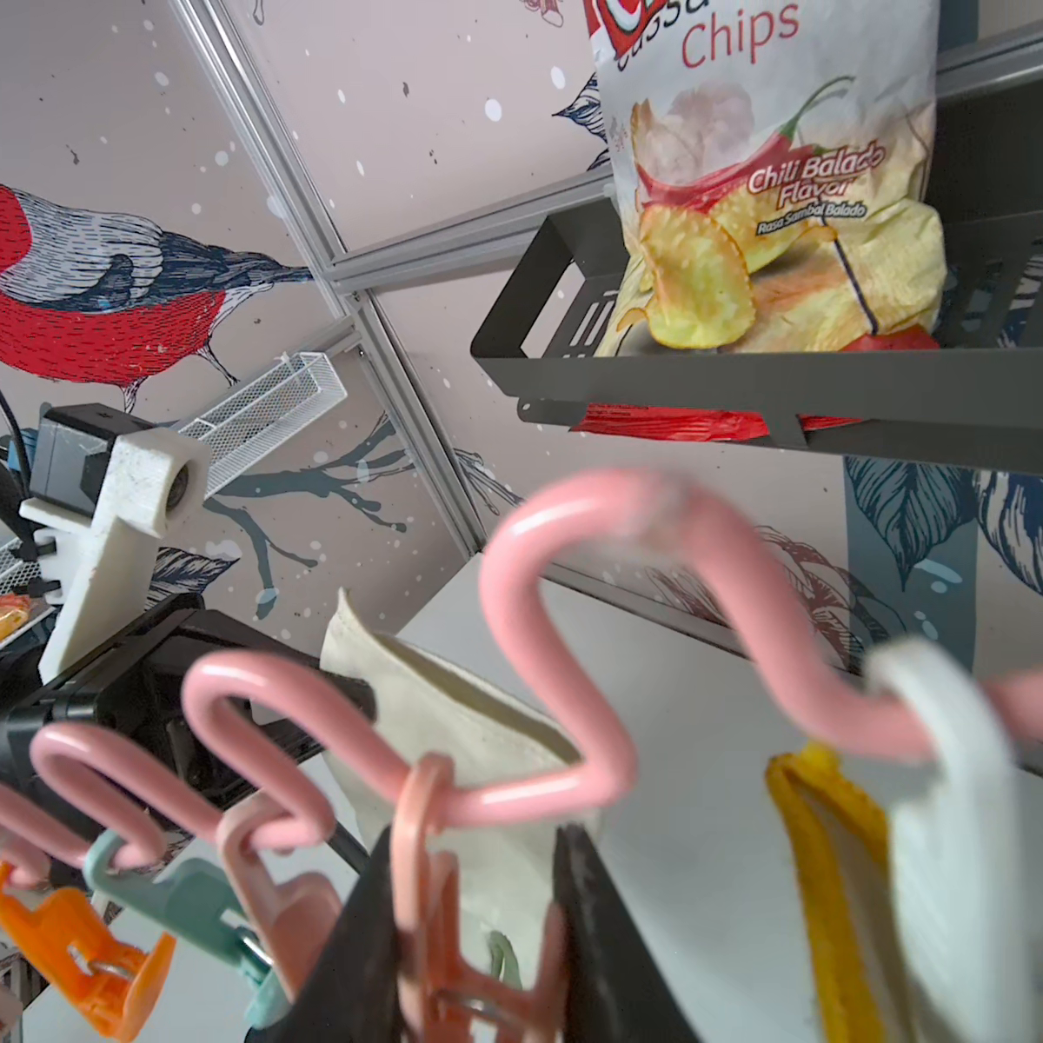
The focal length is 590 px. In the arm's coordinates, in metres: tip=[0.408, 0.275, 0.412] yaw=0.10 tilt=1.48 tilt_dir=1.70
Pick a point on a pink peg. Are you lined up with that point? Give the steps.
Pink peg: pixel (445, 940)
Spot straight below the gripper: (481, 849)
Gap right in the image: about -0.003 m
Gap up in the image: about -0.016 m
Image right, in the arm's axes = (cos(yaw), sin(yaw)) = (cos(0.10), sin(0.10)) = (0.995, 0.100)
Image up, in the arm's axes = (-sin(yaw), cos(yaw)) = (-0.100, 0.995)
Move = gap right * image right + gap up * image up = -0.003 * (0.995, 0.100) + (-0.016) * (-0.100, 0.995) = (-0.001, -0.016) m
New position = tip + move = (0.408, 0.275) + (-0.001, -0.016) = (0.407, 0.259) m
Length of the move = sqrt((-0.001)^2 + (-0.016)^2) = 0.016 m
Lined up (within 0.02 m)? 0.016 < 0.02, so yes
